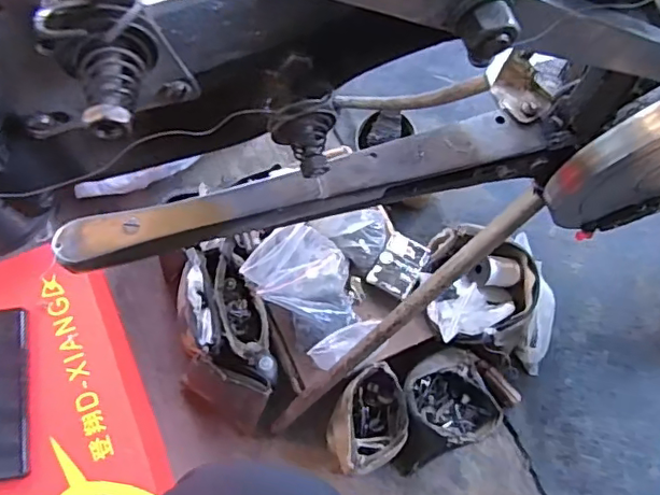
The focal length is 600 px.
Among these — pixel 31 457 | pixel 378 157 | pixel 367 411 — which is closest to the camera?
pixel 378 157

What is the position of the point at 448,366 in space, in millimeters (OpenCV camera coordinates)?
(125, 125, 641)

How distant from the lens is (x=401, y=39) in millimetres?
200

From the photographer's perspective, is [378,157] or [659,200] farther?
[659,200]

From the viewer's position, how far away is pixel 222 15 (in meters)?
0.183

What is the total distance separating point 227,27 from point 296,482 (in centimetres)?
24.0

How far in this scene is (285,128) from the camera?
20.9cm

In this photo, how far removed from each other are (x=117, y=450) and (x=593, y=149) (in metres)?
0.476

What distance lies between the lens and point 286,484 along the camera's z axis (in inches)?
12.73

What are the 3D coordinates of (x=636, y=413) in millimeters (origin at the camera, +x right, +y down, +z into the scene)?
(350, 190, 700)

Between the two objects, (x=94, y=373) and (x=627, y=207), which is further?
(x=94, y=373)

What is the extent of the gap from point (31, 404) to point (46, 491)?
79mm

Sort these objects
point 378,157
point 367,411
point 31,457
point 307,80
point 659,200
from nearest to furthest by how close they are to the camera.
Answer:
point 307,80 → point 378,157 → point 659,200 → point 31,457 → point 367,411

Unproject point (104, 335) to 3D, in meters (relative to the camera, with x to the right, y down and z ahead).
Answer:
(-0.222, 0.087, 0.592)

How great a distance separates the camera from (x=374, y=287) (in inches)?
26.16

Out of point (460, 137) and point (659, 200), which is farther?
point (659, 200)

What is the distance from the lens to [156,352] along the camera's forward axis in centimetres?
68.5

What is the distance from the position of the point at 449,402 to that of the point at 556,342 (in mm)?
162

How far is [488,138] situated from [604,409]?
50.5cm

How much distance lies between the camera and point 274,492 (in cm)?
31.9

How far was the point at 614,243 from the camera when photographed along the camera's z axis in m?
0.746

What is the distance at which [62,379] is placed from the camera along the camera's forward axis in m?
0.569
